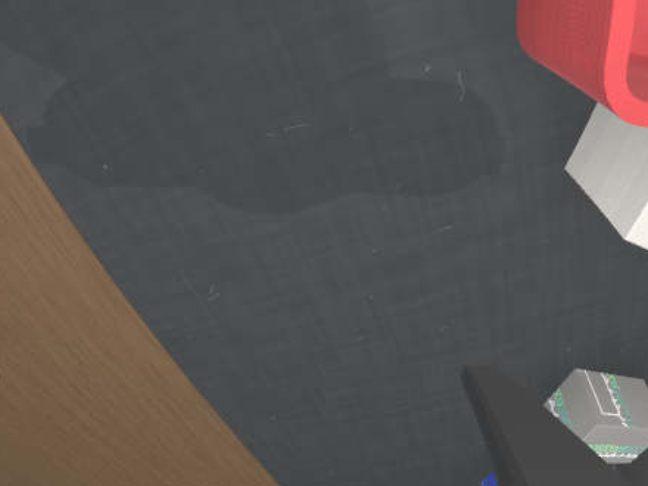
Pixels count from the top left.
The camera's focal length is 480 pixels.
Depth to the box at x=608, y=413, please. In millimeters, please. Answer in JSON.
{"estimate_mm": 235}

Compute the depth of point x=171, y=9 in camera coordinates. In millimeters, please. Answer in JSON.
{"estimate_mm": 152}

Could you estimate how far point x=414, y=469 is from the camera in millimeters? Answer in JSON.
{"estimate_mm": 326}

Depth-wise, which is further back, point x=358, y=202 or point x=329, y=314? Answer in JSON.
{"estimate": "point x=329, y=314"}

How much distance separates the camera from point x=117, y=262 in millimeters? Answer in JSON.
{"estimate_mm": 217}

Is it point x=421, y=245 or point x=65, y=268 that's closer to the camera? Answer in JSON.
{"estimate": "point x=421, y=245"}

